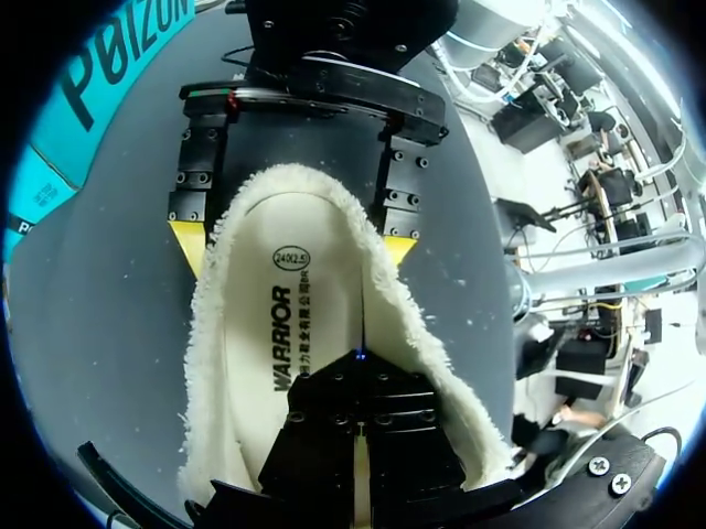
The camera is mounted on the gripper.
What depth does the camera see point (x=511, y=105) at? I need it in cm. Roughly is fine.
Somewhere near 123 cm.
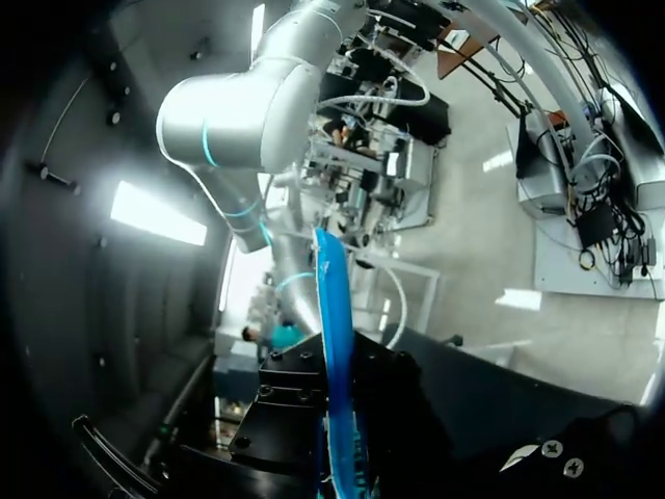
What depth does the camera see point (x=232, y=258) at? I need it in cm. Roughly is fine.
Somewhere near 492 cm.
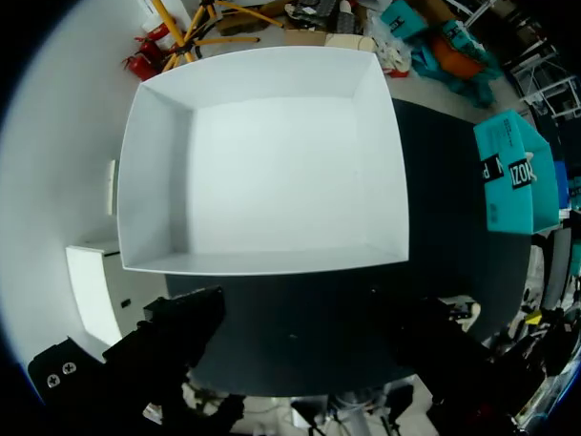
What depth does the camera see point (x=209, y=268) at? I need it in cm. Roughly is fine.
Somewhere near 24 cm.
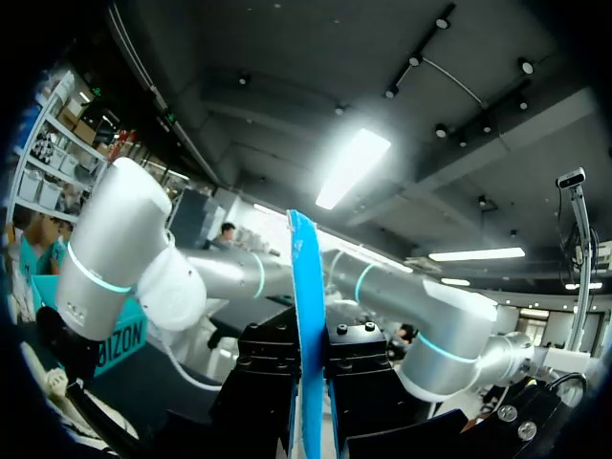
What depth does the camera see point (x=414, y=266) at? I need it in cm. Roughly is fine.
Somewhere near 491 cm.
